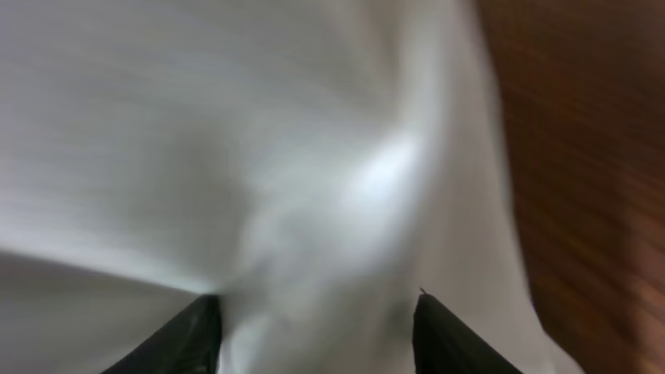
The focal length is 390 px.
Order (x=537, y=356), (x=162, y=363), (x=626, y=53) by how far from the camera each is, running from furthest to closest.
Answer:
1. (x=626, y=53)
2. (x=537, y=356)
3. (x=162, y=363)

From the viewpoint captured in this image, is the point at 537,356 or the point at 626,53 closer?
the point at 537,356

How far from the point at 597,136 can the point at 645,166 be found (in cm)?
2.7

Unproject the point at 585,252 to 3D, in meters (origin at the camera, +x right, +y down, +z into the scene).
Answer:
(0.137, 0.035, 0.216)

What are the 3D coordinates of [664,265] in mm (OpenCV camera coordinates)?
(167, 40, 203)

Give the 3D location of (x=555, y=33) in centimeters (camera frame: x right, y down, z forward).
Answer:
(13.9, -9.6, 24.7)

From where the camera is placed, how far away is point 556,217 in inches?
8.85

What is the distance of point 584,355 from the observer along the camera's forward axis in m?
0.207

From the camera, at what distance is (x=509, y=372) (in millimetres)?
62

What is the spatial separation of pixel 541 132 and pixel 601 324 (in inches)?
4.30

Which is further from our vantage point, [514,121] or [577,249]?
[514,121]

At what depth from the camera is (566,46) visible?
0.243 metres

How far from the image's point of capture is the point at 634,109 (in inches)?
8.75

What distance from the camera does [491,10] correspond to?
0.266 metres

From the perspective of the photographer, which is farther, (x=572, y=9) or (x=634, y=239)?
(x=572, y=9)

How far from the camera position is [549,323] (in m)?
0.215

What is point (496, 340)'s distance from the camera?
0.683 feet

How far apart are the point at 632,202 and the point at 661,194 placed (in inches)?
0.52

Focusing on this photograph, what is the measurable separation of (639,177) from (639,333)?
0.080 m

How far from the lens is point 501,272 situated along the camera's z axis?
224mm

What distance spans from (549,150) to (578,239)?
5.3 cm

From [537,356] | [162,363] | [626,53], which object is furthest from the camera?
[626,53]

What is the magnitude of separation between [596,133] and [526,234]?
6.9cm
